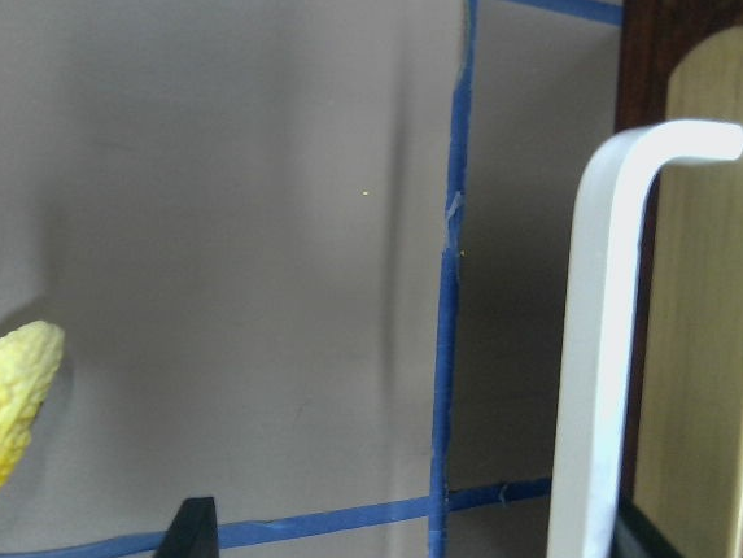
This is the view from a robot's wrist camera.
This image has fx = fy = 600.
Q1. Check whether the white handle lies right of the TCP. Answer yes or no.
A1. yes

